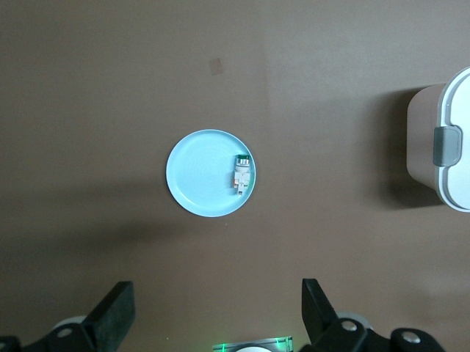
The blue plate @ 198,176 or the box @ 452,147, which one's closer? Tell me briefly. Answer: Should be the box.
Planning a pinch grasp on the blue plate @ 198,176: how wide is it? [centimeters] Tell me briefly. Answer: Maybe 18.6 cm.
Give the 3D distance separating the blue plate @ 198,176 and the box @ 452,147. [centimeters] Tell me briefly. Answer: Estimated: 45.2 cm.
